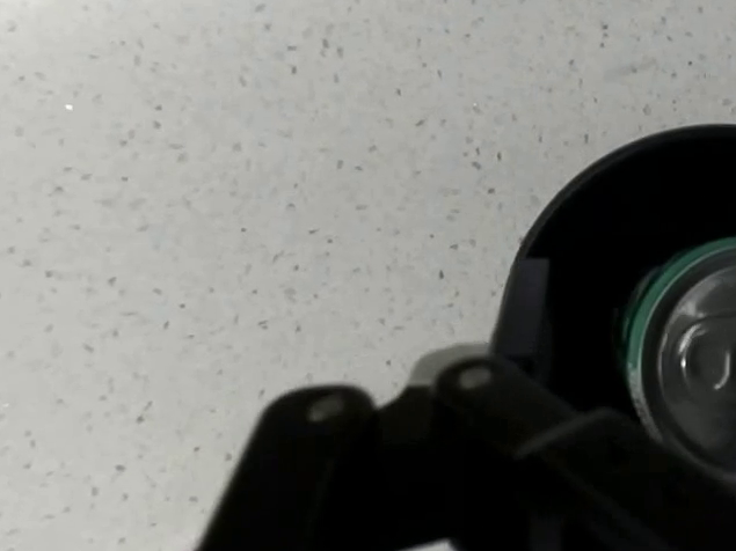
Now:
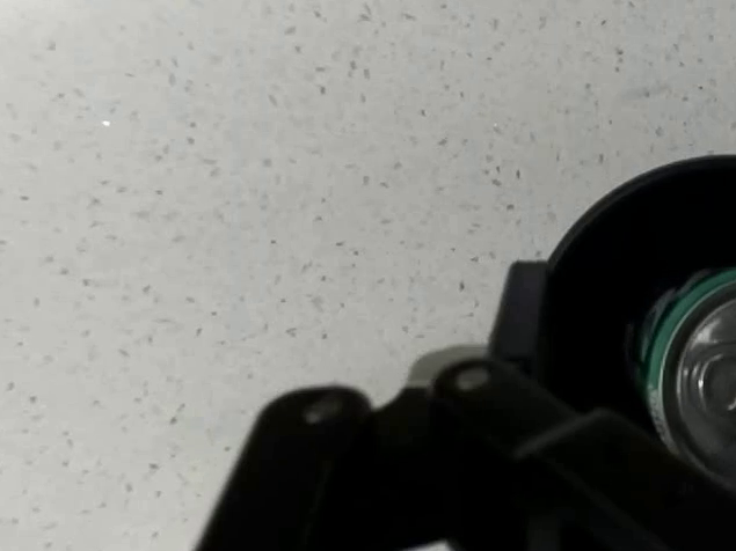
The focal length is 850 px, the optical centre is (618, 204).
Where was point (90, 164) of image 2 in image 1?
[53, 150]
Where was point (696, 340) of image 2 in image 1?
[679, 313]
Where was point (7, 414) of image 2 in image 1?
out of view
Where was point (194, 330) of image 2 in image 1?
[161, 324]
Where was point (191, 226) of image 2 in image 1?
[158, 214]
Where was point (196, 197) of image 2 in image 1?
[163, 183]
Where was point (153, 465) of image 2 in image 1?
[120, 467]
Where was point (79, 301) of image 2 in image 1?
[42, 294]
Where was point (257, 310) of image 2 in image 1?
[228, 302]
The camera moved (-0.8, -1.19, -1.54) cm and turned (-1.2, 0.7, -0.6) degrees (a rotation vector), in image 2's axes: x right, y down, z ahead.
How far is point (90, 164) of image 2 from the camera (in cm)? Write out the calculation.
In image 1: (53, 150)
Lens distortion: small
Without the rotation = (53, 150) rotated by (1.2, -0.7, 0.6) degrees = (38, 126)
Disparity in x = 38 - 90 = -52 px
Pixels from centre = 38 - 618 = -580 px
Depth = (focal length × move right - pixels from centre × move ahead) / disparity = (850 × (-0.8) - (-580) × (-1.54)) / (-52) = (-680 - 893.2) / (-52) = -1573.2 / (-52) = 30.3 cm
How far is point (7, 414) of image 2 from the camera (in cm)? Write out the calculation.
In image 1: out of view, so can't triangulate
Depth ≈ 30.7 cm
